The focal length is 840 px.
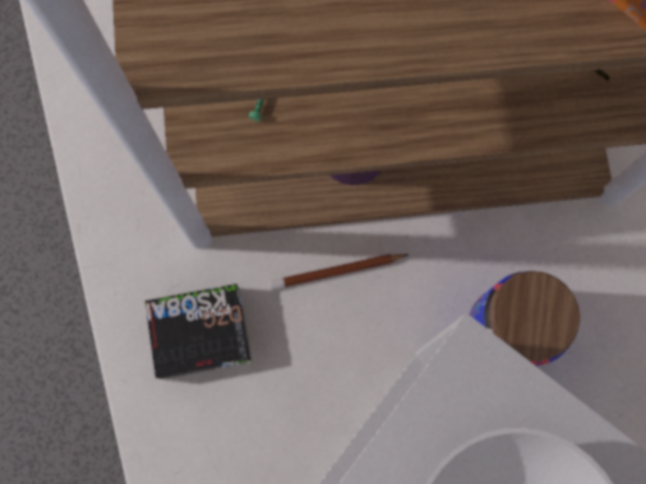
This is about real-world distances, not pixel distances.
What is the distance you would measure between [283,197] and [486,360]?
33.4cm

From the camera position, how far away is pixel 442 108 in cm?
66.3

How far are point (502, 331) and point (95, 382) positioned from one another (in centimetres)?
101.6

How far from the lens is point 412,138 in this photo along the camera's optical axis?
2.158 feet

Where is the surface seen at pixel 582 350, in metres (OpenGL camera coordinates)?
(0.252, -0.106, -0.805)

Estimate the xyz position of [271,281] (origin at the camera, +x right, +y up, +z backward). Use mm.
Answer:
(-49, -37, -809)

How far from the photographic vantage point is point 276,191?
0.823 metres

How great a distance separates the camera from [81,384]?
5.026 feet

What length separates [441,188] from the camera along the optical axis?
32.47 inches

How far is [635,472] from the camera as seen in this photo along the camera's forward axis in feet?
1.743

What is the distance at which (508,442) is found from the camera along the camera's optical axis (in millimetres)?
511

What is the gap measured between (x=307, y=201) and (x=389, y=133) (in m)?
0.182

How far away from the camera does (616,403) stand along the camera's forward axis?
0.795 m
